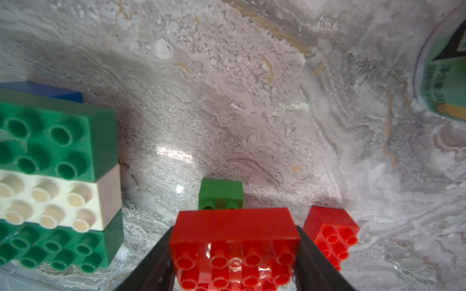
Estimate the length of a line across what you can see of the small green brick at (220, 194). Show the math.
Physical span ≈ 3.2 cm
Opposite edges: (198, 194), (243, 196)
Span in pixels = √((243 − 198)² + (196 − 194)²) = 45 px
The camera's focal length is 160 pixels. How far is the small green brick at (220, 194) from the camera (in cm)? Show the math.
Distance = focal length × physical span / span in pixels = 160 × 3.2 / 45 = 11.4 cm
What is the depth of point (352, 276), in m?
0.18
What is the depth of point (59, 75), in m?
0.10
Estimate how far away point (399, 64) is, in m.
0.10
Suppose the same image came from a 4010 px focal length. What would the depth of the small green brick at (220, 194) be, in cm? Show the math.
Distance = focal length × physical span / span in pixels = 4010 × 3.2 / 45 = 285.2 cm
